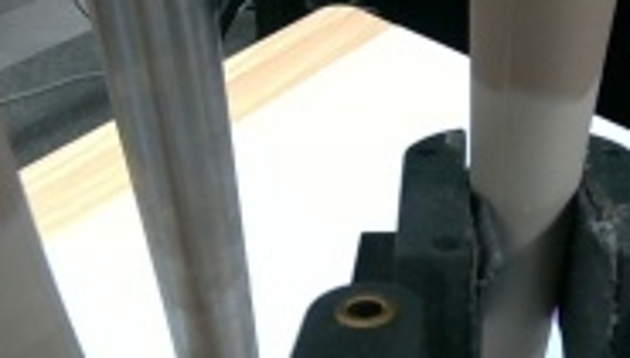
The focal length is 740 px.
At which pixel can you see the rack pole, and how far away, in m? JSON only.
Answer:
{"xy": [154, 73], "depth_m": 0.118}

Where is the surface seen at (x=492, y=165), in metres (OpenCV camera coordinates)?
(0.020, -0.002, 0.082)

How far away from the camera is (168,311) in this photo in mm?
162

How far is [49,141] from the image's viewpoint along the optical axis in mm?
1532

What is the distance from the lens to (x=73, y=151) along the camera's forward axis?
53.2 cm

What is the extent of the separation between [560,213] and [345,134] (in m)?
0.425

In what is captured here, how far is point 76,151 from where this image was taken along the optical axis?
53.2cm

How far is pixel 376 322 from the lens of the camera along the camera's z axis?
0.069m

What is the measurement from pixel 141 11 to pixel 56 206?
0.405m

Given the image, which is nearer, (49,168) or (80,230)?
(80,230)

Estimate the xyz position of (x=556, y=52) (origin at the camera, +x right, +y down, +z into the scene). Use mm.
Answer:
(24, -13, 70)

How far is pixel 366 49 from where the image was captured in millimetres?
586

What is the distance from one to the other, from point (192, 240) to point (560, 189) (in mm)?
81

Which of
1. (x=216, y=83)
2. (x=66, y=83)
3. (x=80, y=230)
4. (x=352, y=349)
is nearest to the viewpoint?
(x=352, y=349)

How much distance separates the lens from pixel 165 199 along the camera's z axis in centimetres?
13.7

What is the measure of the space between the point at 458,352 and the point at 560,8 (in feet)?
0.119

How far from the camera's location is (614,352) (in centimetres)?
7.3

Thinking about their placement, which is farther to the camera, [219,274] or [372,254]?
[219,274]
